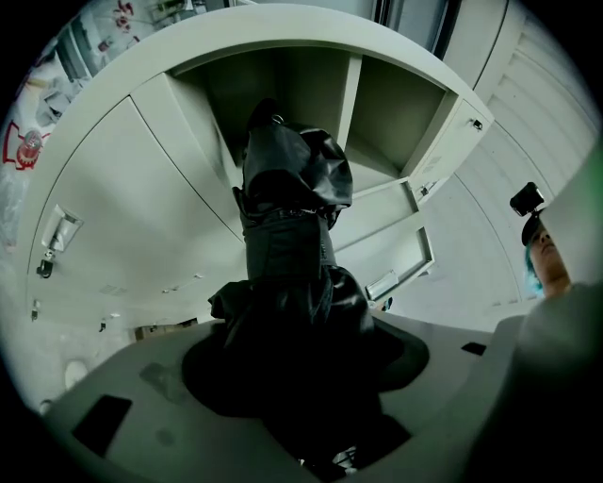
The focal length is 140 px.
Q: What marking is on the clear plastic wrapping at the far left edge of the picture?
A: Red printed markings
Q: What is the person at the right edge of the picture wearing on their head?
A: They are wearing a dark cap or headgear with a black device on it.
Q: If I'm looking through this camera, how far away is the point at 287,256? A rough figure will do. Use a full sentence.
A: In this image, the depth of the point at 287,256 is roughly 10 cm.
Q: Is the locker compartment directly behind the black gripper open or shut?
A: Open
